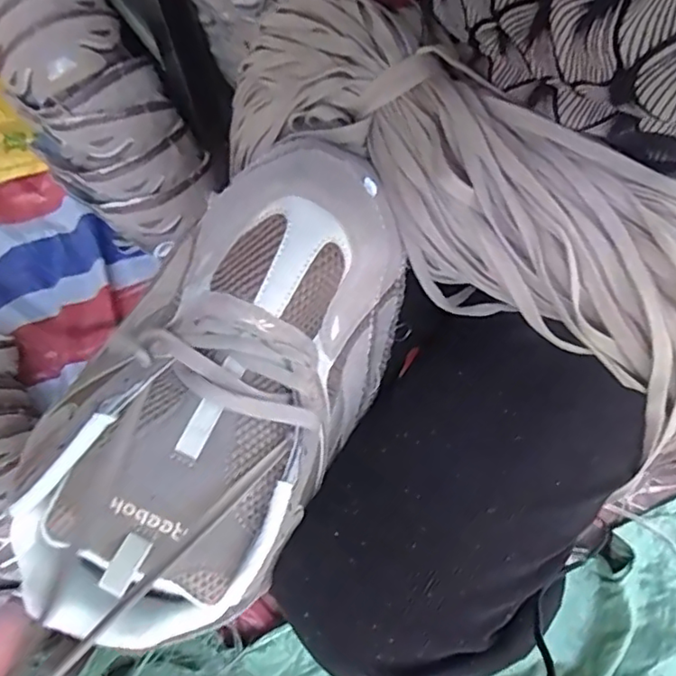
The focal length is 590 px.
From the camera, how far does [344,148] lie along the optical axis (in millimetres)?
325

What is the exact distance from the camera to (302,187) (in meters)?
0.283

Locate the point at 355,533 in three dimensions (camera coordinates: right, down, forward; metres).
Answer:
(0.008, 0.089, 0.259)

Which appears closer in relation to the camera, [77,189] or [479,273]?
[479,273]

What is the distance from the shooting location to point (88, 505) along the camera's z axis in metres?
0.239

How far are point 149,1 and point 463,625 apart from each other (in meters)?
0.741

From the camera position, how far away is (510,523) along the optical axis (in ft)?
0.865

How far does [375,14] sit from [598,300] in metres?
0.183

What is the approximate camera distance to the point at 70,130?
72.4cm

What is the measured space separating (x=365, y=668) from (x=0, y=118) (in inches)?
36.66

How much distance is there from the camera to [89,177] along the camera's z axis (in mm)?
748

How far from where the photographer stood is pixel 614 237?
10.91 inches

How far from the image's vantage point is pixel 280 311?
0.919ft

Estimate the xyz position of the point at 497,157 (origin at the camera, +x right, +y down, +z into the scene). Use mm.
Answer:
(75, -84, 284)

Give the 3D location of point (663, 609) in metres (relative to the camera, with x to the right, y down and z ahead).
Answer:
(0.383, 0.320, 0.661)

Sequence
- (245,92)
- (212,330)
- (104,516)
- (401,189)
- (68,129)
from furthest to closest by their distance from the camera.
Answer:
(68,129), (245,92), (401,189), (212,330), (104,516)

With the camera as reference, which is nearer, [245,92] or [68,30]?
[245,92]

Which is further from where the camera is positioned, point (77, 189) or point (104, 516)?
point (77, 189)

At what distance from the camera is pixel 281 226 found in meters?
0.281

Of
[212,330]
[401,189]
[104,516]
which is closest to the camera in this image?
[104,516]

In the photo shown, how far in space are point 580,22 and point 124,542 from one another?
25.2 centimetres

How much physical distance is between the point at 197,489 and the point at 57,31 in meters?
0.691

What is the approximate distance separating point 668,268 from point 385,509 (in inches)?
6.72
